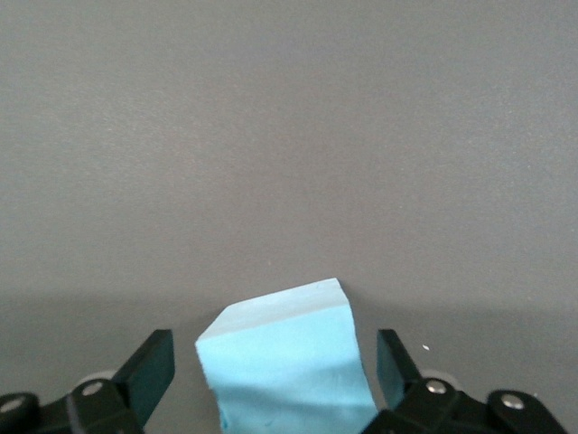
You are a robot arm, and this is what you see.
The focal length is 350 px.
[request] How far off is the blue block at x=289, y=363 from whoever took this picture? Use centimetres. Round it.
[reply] about 14 cm
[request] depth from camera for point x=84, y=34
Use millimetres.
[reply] about 200 mm
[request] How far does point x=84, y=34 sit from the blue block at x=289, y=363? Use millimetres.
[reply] about 211 mm
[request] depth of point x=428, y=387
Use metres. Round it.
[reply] about 0.10 m
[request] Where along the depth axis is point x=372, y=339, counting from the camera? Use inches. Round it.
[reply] about 8 in
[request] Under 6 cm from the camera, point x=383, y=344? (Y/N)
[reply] N
